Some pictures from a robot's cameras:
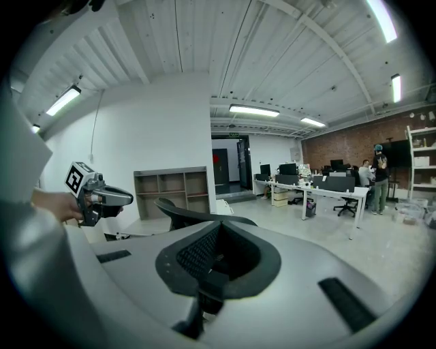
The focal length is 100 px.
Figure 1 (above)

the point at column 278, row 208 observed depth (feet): 9.2
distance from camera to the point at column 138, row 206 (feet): 3.5
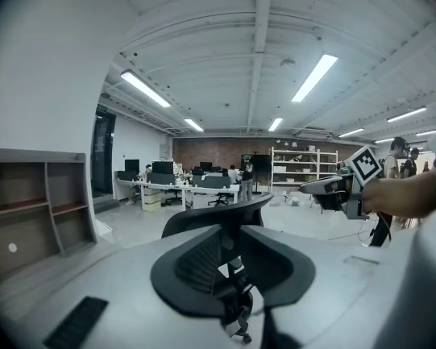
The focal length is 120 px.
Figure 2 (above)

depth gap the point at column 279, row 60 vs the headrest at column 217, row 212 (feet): 3.6
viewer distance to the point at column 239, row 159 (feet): 16.3
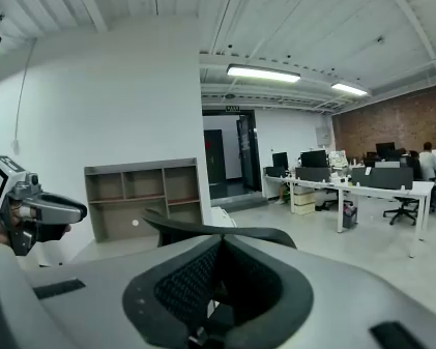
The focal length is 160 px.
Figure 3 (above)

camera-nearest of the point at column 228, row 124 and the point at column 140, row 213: point at column 140, row 213
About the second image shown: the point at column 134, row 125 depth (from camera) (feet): 12.8
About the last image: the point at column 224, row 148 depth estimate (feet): 15.3
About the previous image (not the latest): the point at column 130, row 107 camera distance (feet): 10.3
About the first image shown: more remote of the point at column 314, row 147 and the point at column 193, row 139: point at column 314, row 147
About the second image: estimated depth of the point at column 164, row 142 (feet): 18.2
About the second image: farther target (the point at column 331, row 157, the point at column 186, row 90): point at column 331, row 157
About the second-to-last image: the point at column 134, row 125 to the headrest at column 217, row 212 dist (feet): 16.9
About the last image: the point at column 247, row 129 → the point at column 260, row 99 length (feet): 3.3
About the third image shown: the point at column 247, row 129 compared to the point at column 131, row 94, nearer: point at column 131, row 94
